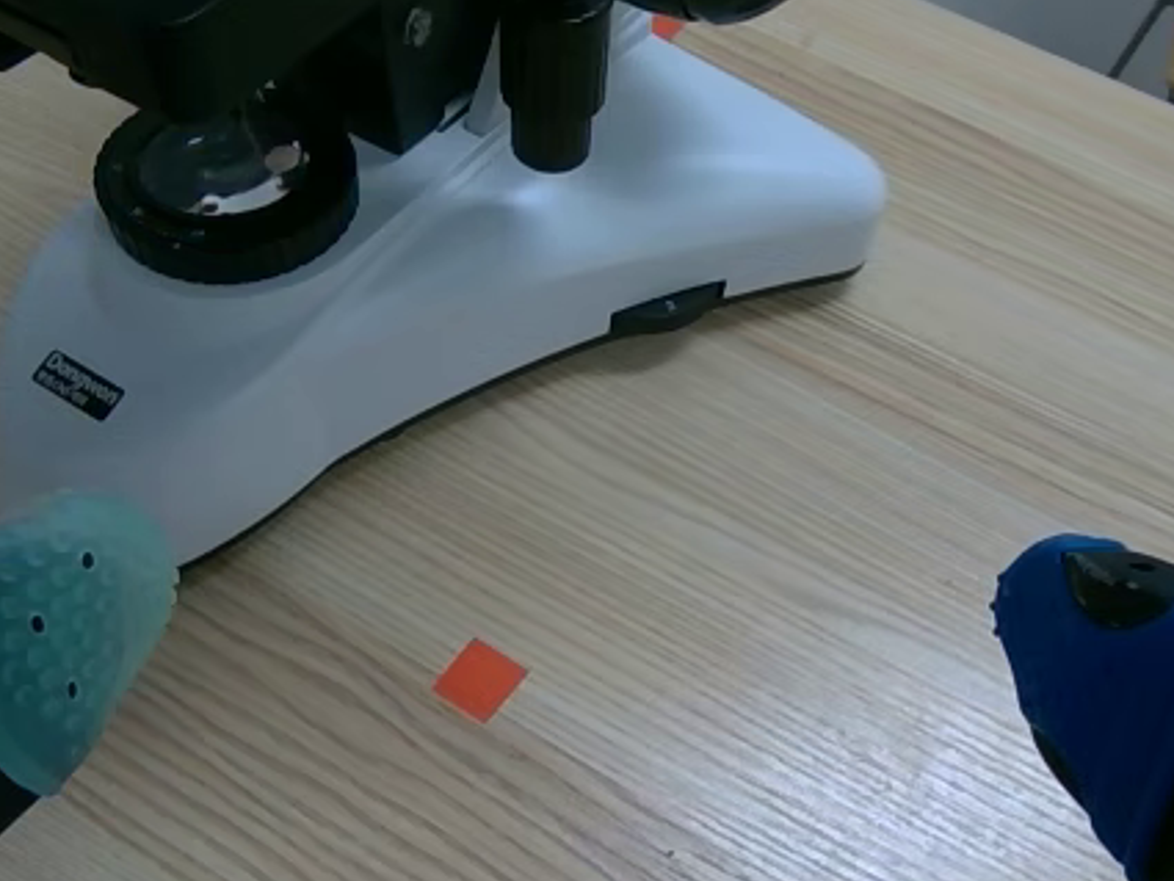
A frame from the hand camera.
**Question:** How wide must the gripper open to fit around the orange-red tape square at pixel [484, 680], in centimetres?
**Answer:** 1.9 cm.

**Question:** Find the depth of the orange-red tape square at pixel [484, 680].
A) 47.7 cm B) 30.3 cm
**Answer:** B) 30.3 cm

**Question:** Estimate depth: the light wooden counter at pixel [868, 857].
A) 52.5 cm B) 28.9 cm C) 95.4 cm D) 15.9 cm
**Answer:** B) 28.9 cm

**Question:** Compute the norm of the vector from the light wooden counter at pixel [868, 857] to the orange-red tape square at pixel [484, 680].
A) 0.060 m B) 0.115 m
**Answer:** B) 0.115 m

